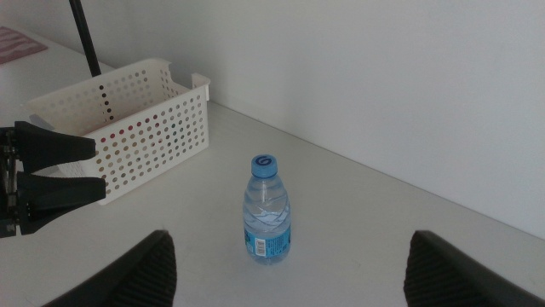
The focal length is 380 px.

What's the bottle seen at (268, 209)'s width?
6.0 cm

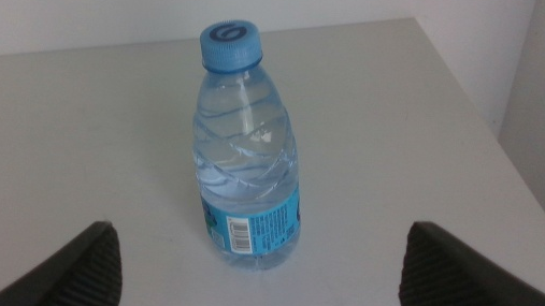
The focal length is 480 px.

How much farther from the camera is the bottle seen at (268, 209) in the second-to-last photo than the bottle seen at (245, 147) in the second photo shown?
20.6 cm

